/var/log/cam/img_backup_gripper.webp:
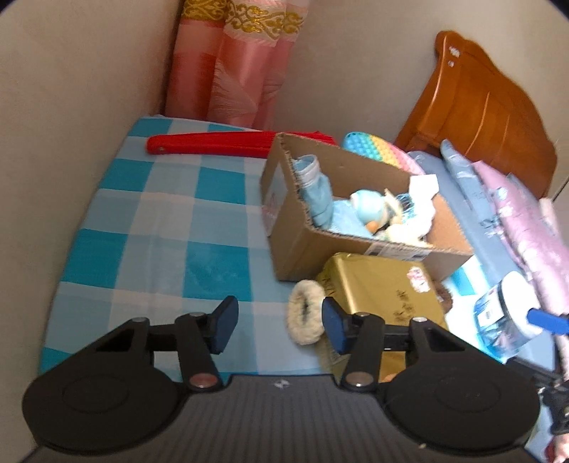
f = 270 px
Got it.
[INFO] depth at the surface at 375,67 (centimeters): 89
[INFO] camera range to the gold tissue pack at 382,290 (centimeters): 17
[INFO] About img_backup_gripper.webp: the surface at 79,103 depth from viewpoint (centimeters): 15
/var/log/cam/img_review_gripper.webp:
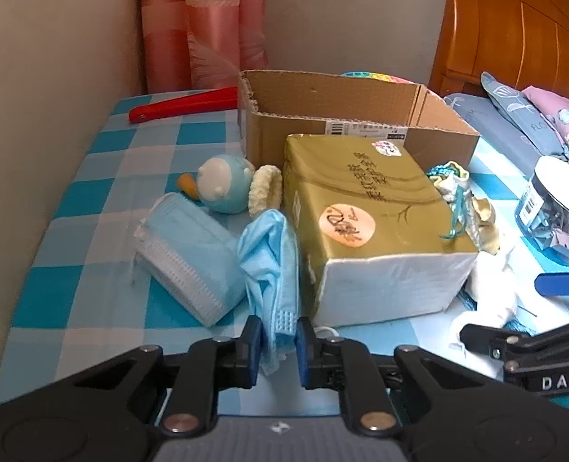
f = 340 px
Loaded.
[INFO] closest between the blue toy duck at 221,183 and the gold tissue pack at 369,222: gold tissue pack
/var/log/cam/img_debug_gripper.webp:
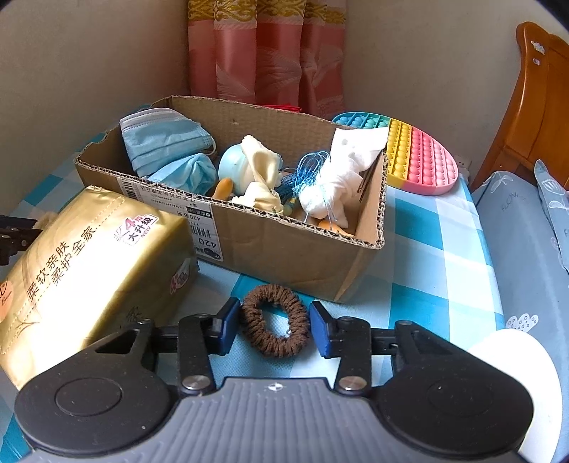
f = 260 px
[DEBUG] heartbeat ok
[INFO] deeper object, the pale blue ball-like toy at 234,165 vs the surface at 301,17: surface at 301,17
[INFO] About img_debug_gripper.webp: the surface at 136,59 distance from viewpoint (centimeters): 34
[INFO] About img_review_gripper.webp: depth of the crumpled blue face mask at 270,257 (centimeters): 16
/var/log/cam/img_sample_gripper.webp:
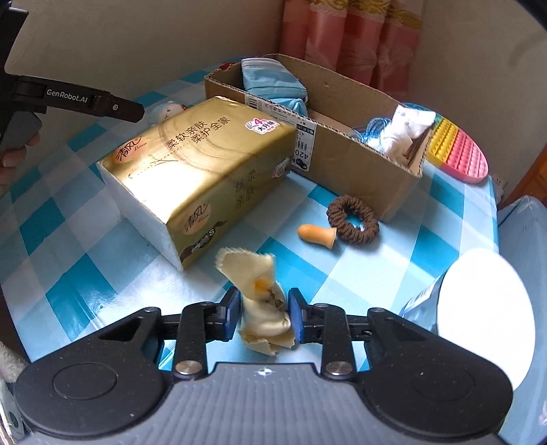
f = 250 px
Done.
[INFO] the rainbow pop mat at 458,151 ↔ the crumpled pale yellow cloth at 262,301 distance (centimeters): 41
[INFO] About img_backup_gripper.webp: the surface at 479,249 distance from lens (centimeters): 66
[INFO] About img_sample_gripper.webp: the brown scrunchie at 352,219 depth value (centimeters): 22
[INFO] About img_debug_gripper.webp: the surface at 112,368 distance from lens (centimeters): 5
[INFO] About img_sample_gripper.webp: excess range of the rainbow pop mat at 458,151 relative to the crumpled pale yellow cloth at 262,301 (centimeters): 19
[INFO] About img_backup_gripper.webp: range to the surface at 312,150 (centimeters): 28
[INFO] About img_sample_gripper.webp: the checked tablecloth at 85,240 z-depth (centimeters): 19
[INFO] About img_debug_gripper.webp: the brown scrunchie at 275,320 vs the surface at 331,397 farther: brown scrunchie at 275,320
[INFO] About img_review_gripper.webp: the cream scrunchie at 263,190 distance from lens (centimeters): 24
